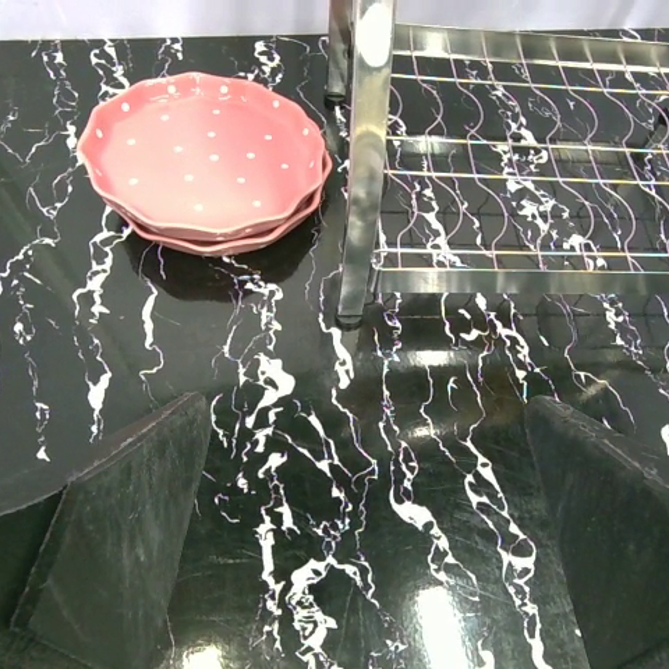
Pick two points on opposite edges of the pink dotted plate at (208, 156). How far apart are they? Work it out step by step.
Real size ~ 19.3 cm
Edges: (79, 140), (321, 174)
Apparent size = sqrt((321 - 79)**2 + (174 - 140)**2) = 244 px
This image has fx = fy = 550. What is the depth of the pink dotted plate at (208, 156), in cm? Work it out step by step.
Depth = focal length * real size / apparent size = 550 * 19.3 / 244 = 43.5 cm
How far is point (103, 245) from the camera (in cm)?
44.6
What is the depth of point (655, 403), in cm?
43.6
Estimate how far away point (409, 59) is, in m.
0.59
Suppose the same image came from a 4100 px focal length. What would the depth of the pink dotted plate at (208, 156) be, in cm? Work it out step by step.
Depth = focal length * real size / apparent size = 4100 * 19.3 / 244 = 324.3 cm
